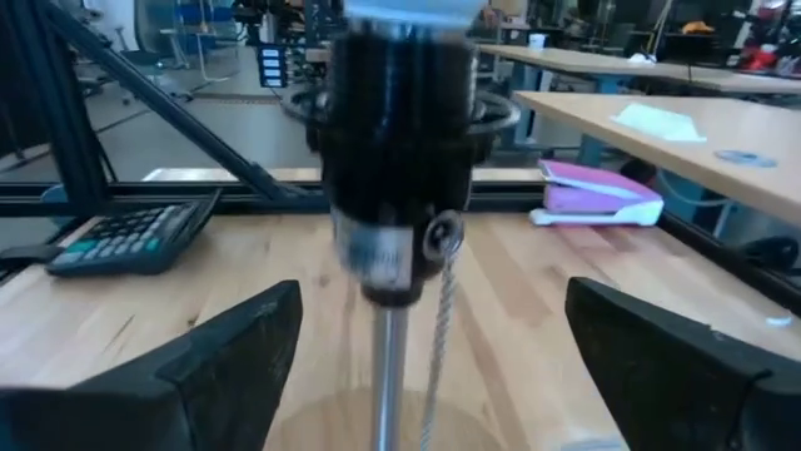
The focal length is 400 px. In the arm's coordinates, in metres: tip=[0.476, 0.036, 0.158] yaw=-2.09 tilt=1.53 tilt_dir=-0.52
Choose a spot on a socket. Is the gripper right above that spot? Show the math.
Socket: pixel (398, 130)
Going straight down, the gripper lands at: (438, 294)
Gap right in the picture ~ -0.012 m
Gap up in the picture ~ -0.011 m (measured parallel to the ground, though from here the point appears above the landing spot)
Picture right, in the arm's axes = (cos(yaw), sin(yaw)) = (cos(-2.09), sin(-2.09)) = (-0.496, -0.868)
Picture up, in the arm's axes = (-sin(yaw), cos(yaw)) = (0.868, -0.496)
Move = gap right * picture right + gap up * picture up = -0.012 * (-0.496, -0.868) + (-0.011) * (0.868, -0.496) = (-0.004, 0.016) m
New position = tip + move = (0.476, 0.036) + (-0.004, 0.016) = (0.472, 0.052) m
Length of the move = sqrt((-0.004)**2 + 0.016**2) = 0.016 m
Lined up (within 0.02 m)? 0.016 < 0.02, so yes
